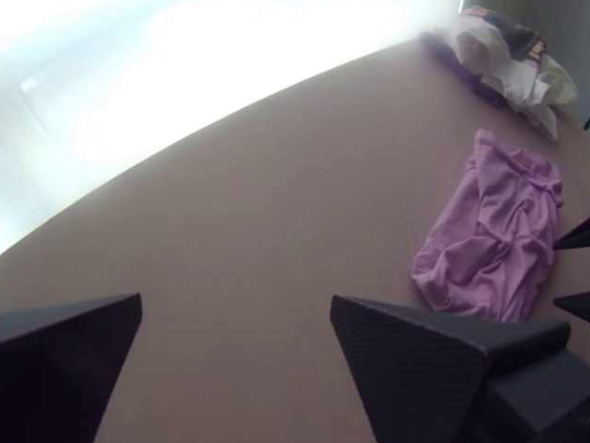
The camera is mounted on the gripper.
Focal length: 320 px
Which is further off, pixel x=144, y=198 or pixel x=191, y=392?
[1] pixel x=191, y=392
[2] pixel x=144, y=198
[2] pixel x=144, y=198
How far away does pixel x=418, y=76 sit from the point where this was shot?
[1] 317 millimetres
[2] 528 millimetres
[2] 528 millimetres
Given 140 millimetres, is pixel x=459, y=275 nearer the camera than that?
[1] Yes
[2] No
[2] No
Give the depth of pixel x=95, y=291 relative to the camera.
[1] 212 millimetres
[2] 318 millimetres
[2] 318 millimetres
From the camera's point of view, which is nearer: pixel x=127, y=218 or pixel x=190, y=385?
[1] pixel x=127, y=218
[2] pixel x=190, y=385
[2] pixel x=190, y=385
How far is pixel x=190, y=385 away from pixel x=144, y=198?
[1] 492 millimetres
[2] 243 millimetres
[2] 243 millimetres
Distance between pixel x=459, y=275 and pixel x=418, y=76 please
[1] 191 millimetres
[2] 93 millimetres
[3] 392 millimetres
[3] 392 millimetres
